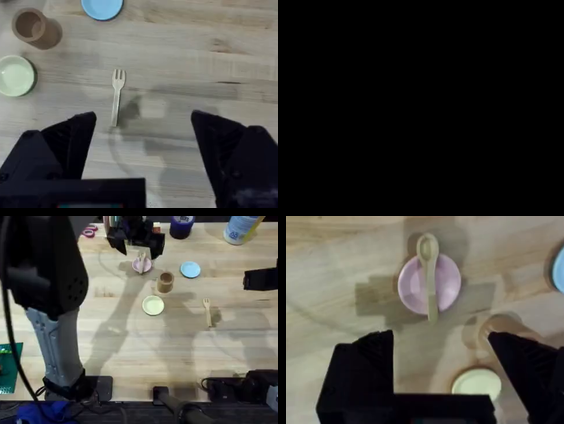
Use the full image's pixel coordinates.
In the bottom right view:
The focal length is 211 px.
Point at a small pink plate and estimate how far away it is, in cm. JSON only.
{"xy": [412, 289], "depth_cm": 27.0}
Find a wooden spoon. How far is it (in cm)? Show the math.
Position in the image: (429, 274)
Endpoints: (428, 233), (428, 317)
Apparent size = 317 - 233 = 84 px
Physical size ≈ 10.3 cm
Distance from the camera = focal length × physical size / apparent size = 211 × 10.3 / 84 = 25.9 cm
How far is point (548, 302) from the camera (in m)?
0.30
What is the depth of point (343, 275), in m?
0.26
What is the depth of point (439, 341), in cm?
30.9
